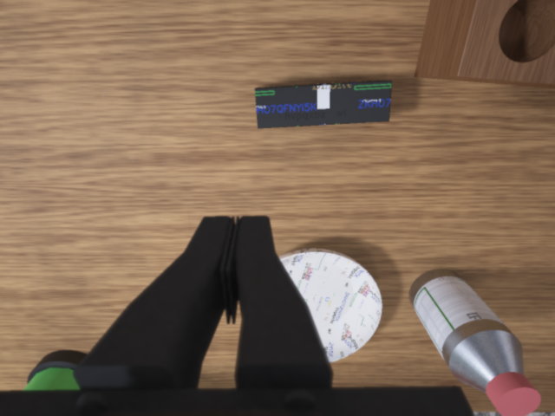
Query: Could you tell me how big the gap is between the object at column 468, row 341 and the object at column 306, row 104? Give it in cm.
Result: about 17.0cm
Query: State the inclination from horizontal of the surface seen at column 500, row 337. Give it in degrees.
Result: about 58 deg
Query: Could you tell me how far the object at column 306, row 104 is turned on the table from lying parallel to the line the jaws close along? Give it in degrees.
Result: about 2 deg
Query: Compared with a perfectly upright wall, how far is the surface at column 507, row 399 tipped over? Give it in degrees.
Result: about 90 deg
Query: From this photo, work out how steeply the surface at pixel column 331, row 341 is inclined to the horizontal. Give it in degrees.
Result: about 43 deg
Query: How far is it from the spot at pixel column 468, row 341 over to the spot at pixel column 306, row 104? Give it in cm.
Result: about 22.4cm
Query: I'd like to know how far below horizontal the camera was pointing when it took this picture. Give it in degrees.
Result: about 69 deg
